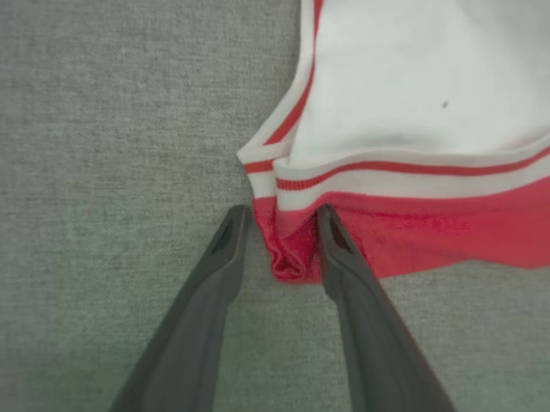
the depth at the garment located at 454,80 (millimeters)? Leave out the unit.
101

the camera and the surface at 93,326 less than 50 mm apart? (yes/no)
No.

depth of the surface at 485,114
[millimeters] Leave out the unit.
104

How much distance separates the camera from the surface at 16,285 (millimeters)? Leave out the unit.
89

Along the viewing direction, how far away is the surface at 156,259 (millimeters)? Leave out the unit.
93

Find the distance between the surface at 294,276 and the camera. [millimeters] Leave out the unit.
98

